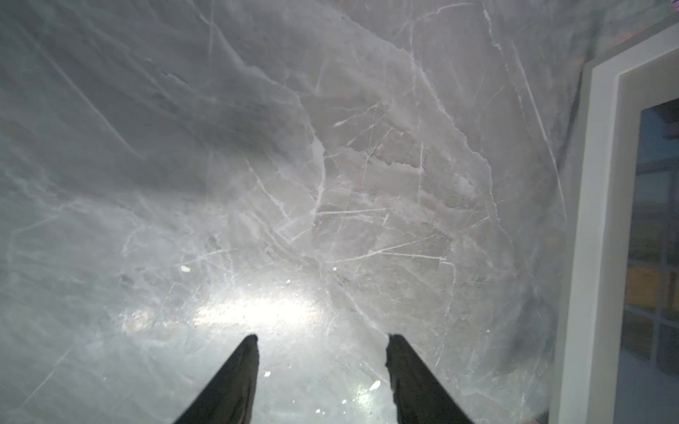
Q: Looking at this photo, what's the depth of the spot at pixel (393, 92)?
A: 0.186 m
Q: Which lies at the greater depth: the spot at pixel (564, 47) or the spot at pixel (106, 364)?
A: the spot at pixel (564, 47)
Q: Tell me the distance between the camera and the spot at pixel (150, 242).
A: 0.142 m
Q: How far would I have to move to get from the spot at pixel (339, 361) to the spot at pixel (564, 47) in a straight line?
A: 0.393 m
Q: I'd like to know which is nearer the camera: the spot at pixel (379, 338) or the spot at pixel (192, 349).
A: the spot at pixel (192, 349)
